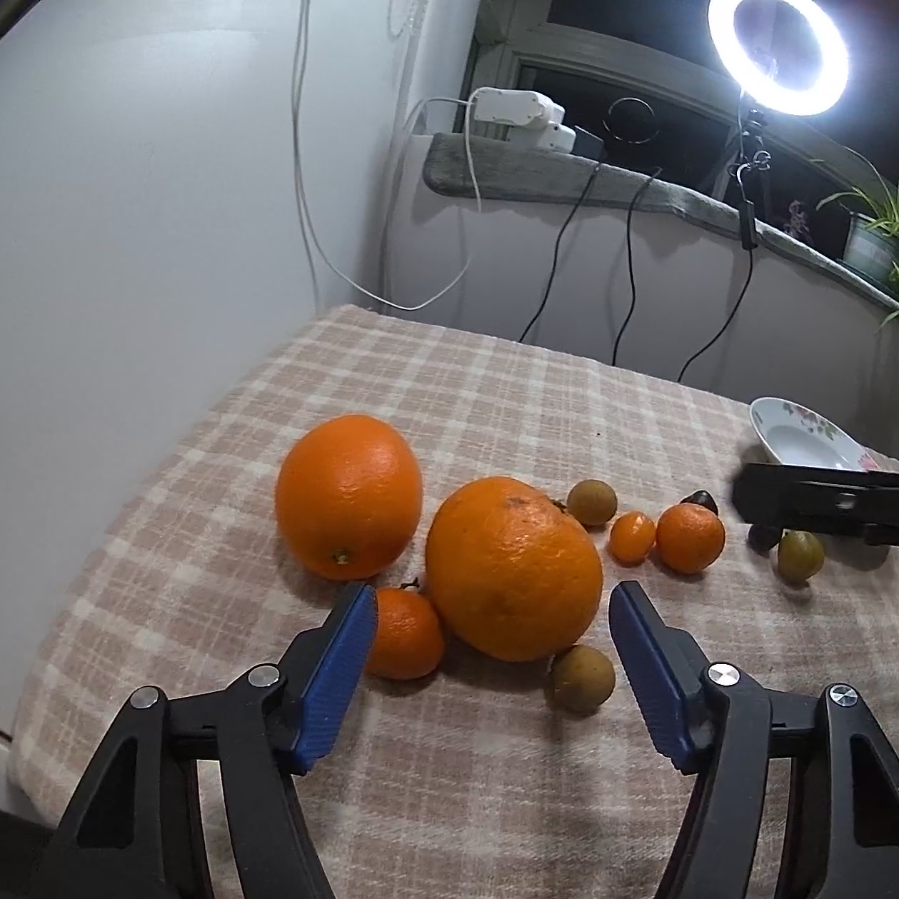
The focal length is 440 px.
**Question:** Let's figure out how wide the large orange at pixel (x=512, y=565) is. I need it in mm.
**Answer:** The large orange at pixel (x=512, y=565): about 68 mm.

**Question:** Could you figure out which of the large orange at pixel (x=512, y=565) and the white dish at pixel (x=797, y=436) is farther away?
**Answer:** It's the white dish.

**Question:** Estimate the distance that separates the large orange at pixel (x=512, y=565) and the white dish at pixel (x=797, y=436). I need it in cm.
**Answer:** Around 36.3 cm.

